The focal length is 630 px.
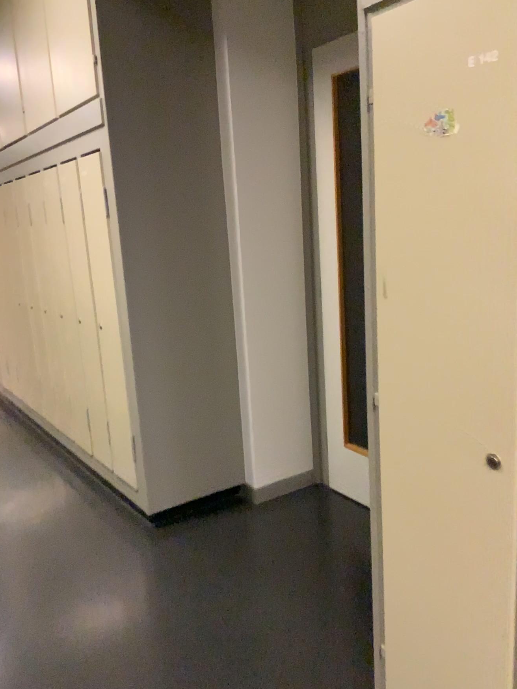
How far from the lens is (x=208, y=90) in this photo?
114 inches

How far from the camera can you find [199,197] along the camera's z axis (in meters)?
2.95

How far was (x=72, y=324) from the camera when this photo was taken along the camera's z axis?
3530 millimetres

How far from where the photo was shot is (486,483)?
1.28m

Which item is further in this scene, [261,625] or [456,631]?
[261,625]

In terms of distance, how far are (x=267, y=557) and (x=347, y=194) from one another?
1.63 metres

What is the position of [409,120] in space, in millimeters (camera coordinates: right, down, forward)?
(314, -466, 1311)

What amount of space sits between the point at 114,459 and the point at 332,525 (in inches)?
46.9

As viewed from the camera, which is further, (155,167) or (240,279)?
(240,279)

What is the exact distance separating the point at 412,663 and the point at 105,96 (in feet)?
7.97

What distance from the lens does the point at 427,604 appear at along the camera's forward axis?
1477mm

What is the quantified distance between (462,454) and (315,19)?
233cm

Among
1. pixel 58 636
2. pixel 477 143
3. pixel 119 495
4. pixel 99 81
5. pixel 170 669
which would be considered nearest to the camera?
pixel 477 143

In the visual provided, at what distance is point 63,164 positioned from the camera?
3262mm

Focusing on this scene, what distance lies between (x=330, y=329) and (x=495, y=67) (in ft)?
6.77

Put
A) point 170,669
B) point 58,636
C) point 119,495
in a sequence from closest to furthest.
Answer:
point 170,669, point 58,636, point 119,495

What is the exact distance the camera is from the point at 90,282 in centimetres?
317

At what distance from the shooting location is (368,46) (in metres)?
1.37

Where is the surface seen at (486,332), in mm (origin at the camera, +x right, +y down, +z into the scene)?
(445, -23, 1228)

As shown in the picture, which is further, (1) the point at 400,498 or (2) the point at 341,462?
(2) the point at 341,462

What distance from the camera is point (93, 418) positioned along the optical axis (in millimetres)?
3462

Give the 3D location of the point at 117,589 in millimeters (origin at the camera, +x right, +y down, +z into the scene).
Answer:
(-564, 979, 2520)

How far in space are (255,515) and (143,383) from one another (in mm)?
865
